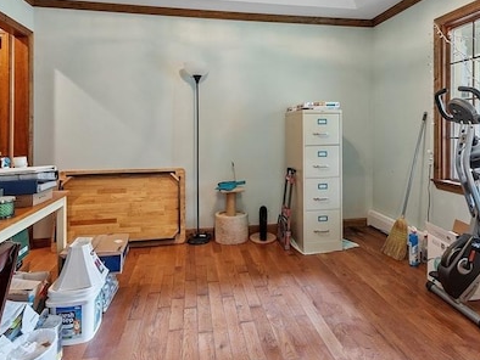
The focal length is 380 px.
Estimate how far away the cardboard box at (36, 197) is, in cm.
241.8
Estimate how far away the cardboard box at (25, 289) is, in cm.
223.6
